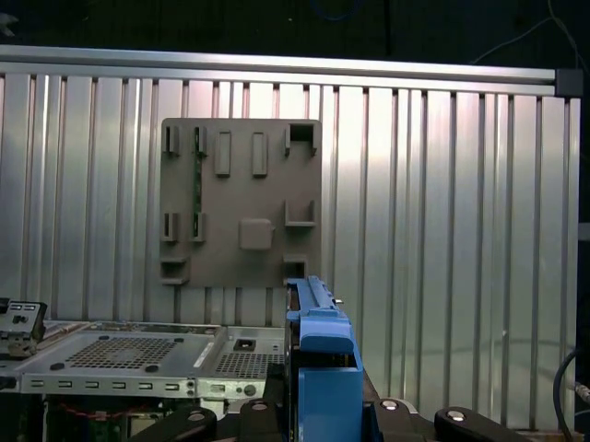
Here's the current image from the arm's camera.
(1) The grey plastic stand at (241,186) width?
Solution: 20.3 cm
